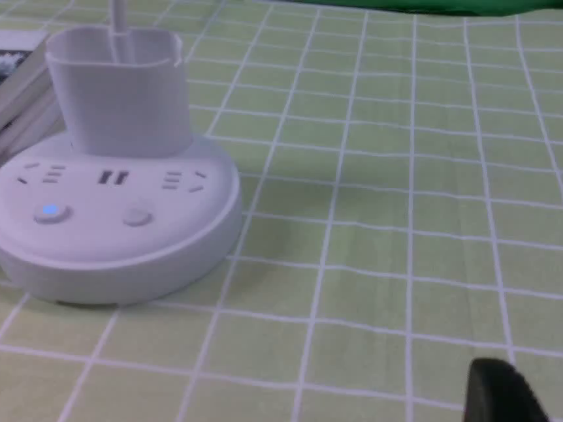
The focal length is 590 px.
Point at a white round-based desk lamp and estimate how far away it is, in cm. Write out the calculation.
Pixel: (113, 204)
Endpoints: (46, 54), (153, 298)
Apparent size = sqrt((153 - 46)^2 + (298 - 54)^2) = 266 px
Actual size: about 13.5 cm
Depth = focal length * actual size / apparent size = 590 * 13.5 / 266 = 29.9 cm
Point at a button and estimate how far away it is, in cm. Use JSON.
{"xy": [51, 212], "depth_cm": 29.4}
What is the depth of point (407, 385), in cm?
26.8
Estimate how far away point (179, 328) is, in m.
0.29
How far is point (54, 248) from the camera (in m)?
0.28
